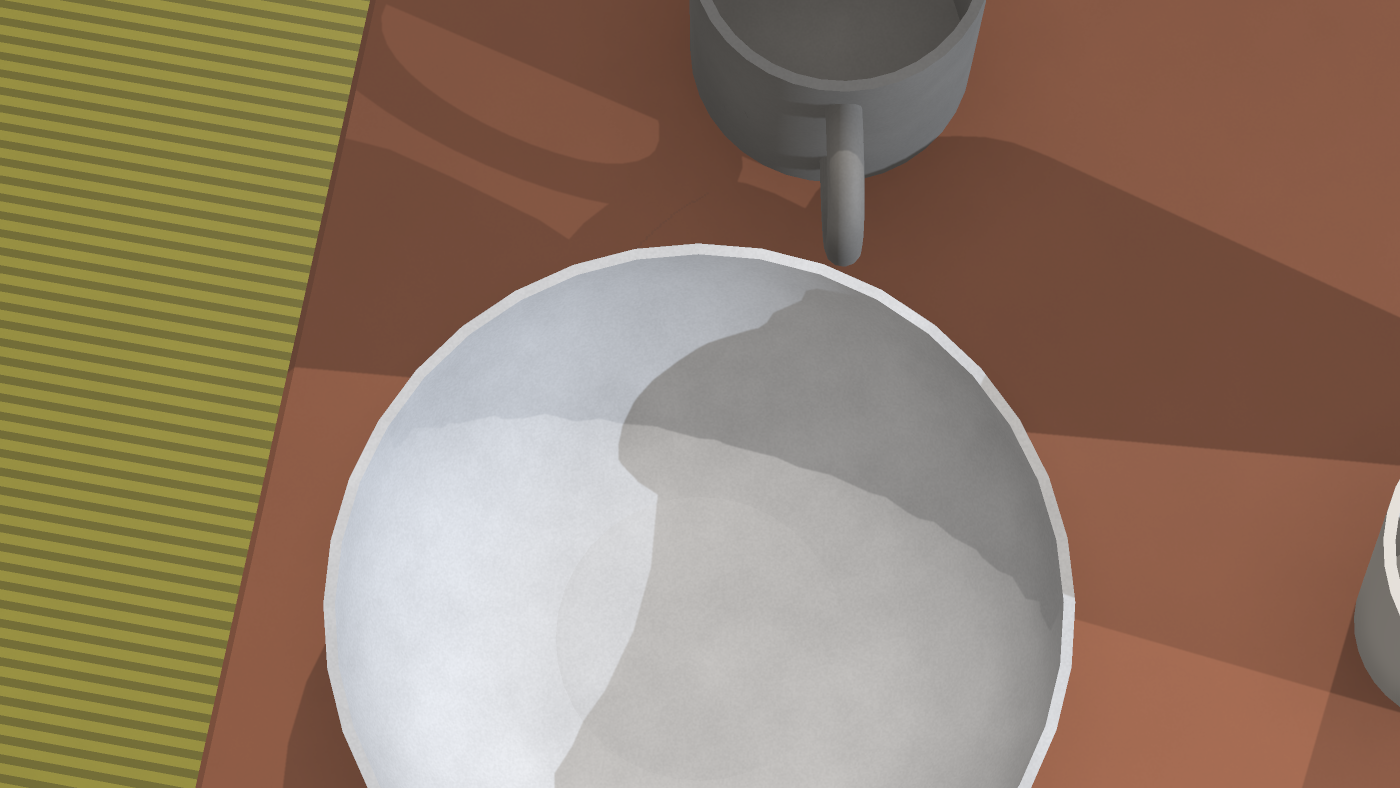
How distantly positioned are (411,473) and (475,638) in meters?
0.050

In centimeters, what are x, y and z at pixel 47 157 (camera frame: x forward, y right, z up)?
(178.6, -35.8, 13.0)

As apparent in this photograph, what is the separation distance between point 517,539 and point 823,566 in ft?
0.278

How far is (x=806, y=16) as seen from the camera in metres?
0.940

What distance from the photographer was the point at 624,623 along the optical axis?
895mm

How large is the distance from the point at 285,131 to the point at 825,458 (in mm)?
940

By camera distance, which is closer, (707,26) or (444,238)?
(707,26)

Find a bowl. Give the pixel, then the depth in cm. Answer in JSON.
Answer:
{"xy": [699, 545], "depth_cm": 90.1}

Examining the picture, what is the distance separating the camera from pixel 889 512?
897mm

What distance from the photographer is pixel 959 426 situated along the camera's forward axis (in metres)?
0.879

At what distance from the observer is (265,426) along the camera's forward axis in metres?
1.747

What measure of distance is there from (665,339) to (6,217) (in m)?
0.959

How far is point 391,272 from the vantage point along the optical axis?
3.034 ft

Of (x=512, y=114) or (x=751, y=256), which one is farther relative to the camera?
(x=512, y=114)

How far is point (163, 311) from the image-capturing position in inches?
69.44

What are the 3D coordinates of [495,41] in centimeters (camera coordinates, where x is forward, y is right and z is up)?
(94.2, -5.9, 10.2)

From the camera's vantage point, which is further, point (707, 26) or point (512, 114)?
point (512, 114)

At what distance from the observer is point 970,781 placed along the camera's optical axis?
0.861 metres
